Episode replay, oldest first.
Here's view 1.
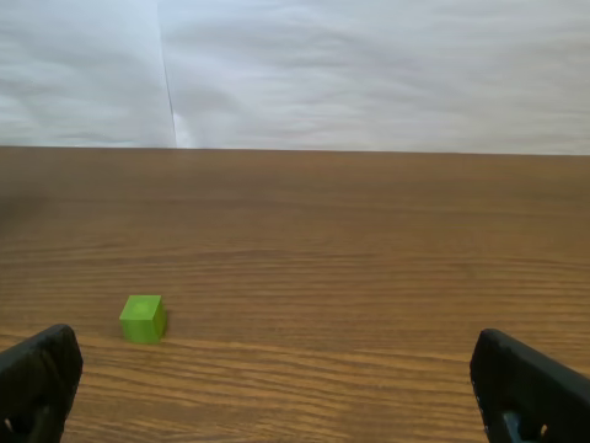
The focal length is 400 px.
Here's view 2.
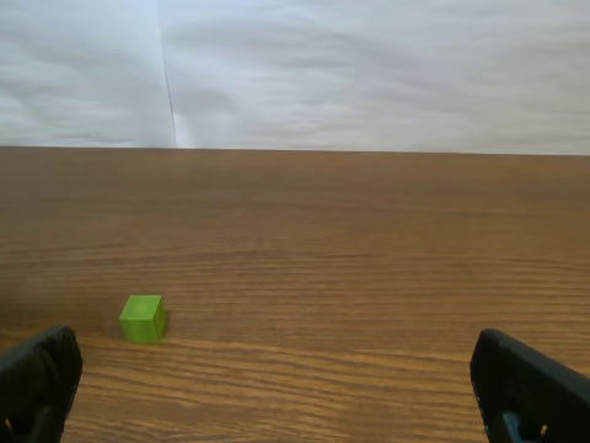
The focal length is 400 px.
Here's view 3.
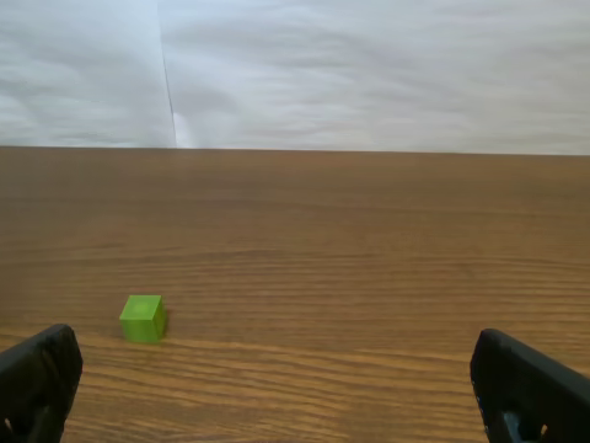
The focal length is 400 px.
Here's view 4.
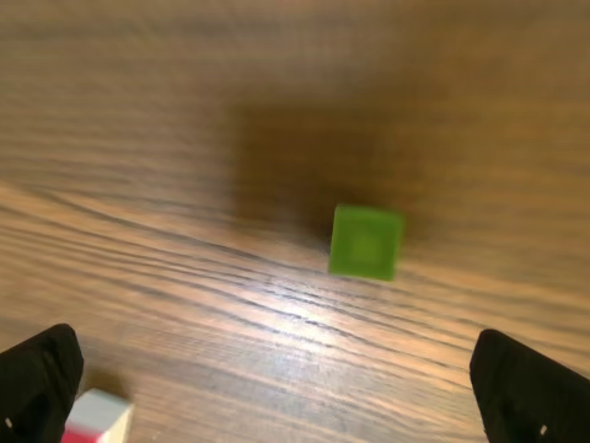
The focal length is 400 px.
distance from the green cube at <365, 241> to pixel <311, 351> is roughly 6.6 cm
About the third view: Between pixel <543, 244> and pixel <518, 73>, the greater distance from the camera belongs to pixel <518, 73>.
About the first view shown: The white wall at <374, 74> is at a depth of 57.8 cm.
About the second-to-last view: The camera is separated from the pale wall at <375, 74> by 57.7 cm.
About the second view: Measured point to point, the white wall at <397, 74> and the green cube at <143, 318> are 47.0 cm apart.
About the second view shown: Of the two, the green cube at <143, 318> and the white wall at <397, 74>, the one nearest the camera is the green cube.
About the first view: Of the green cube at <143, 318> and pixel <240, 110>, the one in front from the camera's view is the green cube at <143, 318>.
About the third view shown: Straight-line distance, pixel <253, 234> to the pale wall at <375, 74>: 30.6 cm.
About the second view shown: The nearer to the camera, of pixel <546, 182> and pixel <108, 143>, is pixel <546, 182>.
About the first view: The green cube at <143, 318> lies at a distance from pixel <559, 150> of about 62.2 cm.
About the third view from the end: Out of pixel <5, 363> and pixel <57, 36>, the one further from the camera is pixel <57, 36>.
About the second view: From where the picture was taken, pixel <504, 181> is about 54.3 cm away.
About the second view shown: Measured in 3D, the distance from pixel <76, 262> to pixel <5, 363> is 36.5 cm.
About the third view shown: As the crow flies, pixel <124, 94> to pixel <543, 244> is 59.5 cm.
